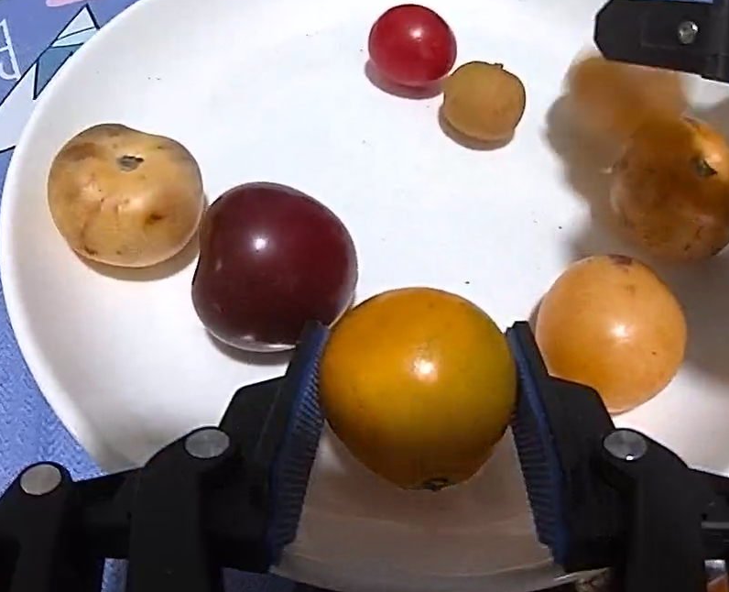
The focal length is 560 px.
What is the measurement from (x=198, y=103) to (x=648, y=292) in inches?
6.47

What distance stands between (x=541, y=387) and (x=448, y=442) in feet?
0.062

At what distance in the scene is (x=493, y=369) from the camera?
0.313 feet

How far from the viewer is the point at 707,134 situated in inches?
5.49

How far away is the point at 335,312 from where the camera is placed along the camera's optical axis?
13.2 cm

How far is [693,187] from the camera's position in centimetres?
13.4

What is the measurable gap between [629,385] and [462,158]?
98 millimetres

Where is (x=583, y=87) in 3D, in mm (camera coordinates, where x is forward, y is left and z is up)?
(170, -74, 69)

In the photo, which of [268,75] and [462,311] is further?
[268,75]

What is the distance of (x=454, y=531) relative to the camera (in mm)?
115

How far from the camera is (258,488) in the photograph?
0.252 feet

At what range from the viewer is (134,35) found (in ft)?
0.598

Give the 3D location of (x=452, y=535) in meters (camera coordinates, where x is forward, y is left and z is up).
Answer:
(0.113, -0.018, -0.052)

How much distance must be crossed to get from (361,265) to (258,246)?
0.156 ft

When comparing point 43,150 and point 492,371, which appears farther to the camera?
point 43,150

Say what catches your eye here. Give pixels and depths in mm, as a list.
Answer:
- cherry tomato [410,46]: 182 mm
- pale mottled fruit [123,192]: 133 mm
- white plate [259,108]: 195 mm
- small brown fruit [482,103]: 172 mm
- dark red plum [274,264]: 121 mm
- smooth orange fruit [611,329]: 119 mm

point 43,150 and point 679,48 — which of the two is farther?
point 43,150

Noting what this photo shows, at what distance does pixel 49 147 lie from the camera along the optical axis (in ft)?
0.492
